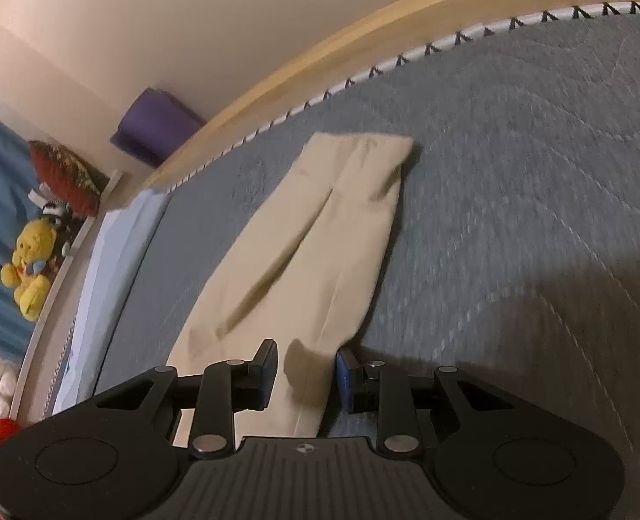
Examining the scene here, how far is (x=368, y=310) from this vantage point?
14.0 centimetres

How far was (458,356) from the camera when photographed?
109mm

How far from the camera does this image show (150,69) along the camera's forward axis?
820 mm

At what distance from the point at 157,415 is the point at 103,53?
1257 mm

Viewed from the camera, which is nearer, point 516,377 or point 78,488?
point 78,488

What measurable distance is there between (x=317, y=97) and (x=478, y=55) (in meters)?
0.201

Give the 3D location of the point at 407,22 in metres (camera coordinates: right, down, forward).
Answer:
(0.089, -0.236, 0.249)

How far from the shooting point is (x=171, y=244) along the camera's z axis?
0.451m

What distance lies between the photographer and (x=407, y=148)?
177mm

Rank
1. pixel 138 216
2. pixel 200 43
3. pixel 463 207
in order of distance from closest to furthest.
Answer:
pixel 463 207, pixel 138 216, pixel 200 43

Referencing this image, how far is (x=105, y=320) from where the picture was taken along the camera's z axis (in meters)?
0.476

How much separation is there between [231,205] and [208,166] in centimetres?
23.6

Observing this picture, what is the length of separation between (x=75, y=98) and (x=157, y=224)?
0.912 m

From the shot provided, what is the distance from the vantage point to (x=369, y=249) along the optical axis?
0.526 feet

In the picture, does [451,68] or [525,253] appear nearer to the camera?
[525,253]

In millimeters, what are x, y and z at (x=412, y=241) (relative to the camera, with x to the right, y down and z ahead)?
(45, -9, 152)

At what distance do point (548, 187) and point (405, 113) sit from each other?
12.7cm

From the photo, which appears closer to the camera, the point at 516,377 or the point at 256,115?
the point at 516,377

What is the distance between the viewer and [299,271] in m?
0.181

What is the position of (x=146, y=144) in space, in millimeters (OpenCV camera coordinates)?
(-558, -379, 894)

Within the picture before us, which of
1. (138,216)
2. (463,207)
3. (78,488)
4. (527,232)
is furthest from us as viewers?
(138,216)

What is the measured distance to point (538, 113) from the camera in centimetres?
13.1

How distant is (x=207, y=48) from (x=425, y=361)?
0.950m
